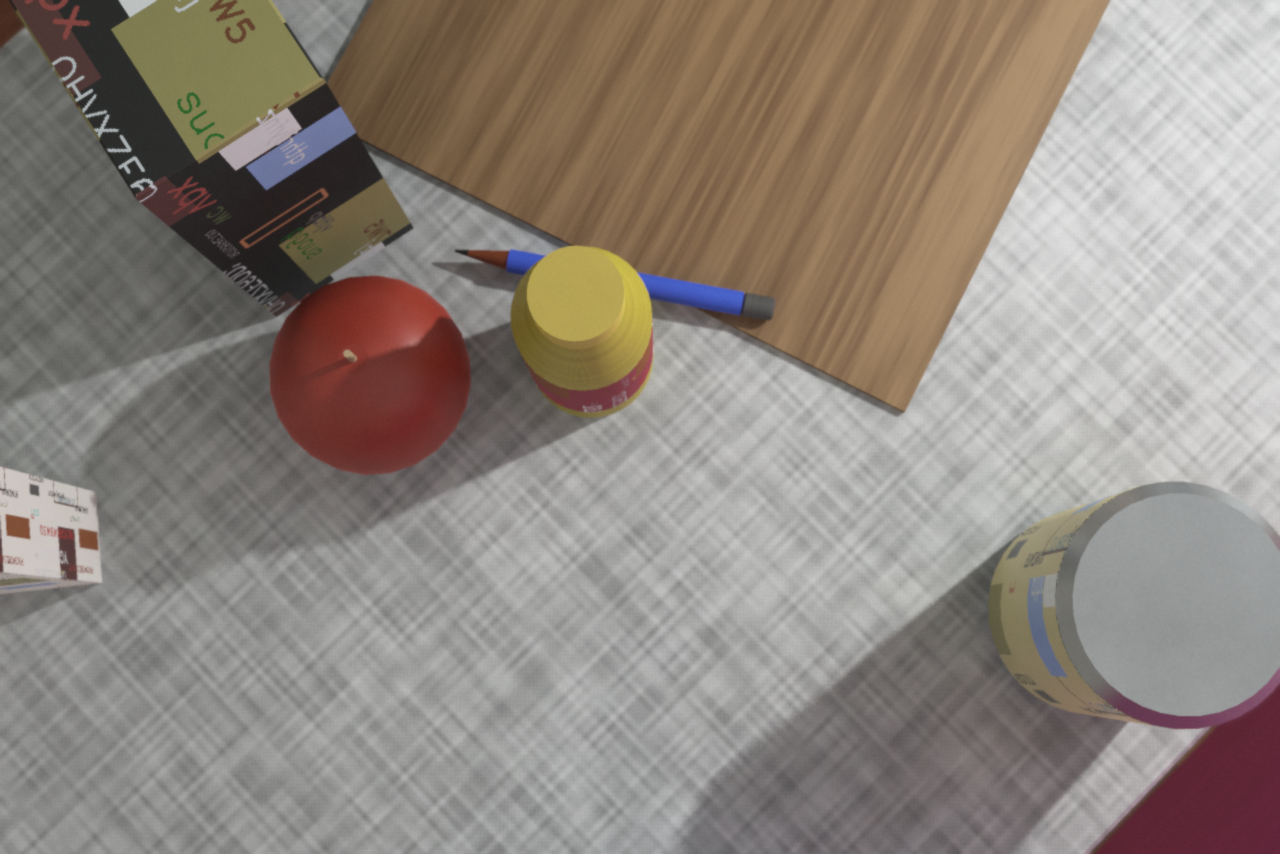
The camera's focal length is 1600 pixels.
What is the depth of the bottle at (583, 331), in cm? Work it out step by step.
Physical size ≈ 4.5 cm
Endpoints: (524, 361), (649, 299)
Size in pixels = √((649 − 524)² + (361 − 299)²) = 140 px
Distance from the camera = focal length × physical size ÷ size in pixels = 1600 × 4.5 ÷ 140 = 51.4 cm
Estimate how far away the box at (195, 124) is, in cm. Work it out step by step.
Physical size ≈ 6.1 cm
Endpoints: (120, 173), (306, 53)
Size in pixels = √((306 − 120)² + (173 − 53)²) = 221 px
Distance from the camera = focal length × physical size ÷ size in pixels = 1600 × 6.1 ÷ 221 = 44.2 cm
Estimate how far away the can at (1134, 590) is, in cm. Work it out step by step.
Physical size ≈ 7.0 cm
Endpoints: (1134, 488), (1134, 722)
Size in pixels = 722 − 488 = 234 px
Distance from the camera = focal length × physical size ÷ size in pixels = 1600 × 7.0 ÷ 234 = 47.9 cm
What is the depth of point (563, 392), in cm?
54.3
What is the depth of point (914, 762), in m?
0.579
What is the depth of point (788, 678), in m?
0.583
